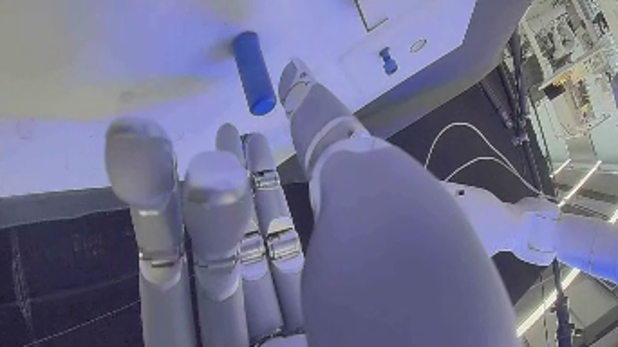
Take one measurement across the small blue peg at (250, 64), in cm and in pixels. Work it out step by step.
True size ≈ 4.5 cm
Edge pixels: (241, 32), (265, 112)
Size in pixels = sqrt((265 - 241)^2 + (112 - 32)^2) = 84 px
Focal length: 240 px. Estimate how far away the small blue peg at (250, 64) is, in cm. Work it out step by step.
Distance from the camera = focal length * true size / size in pixels = 240 * 4.5 / 84 = 12.9 cm
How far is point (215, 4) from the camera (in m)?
0.108
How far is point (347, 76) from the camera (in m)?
0.253
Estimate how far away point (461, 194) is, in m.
0.369
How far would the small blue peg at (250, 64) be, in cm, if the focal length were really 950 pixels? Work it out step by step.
Distance from the camera = focal length * true size / size in pixels = 950 * 4.5 / 84 = 50.9 cm
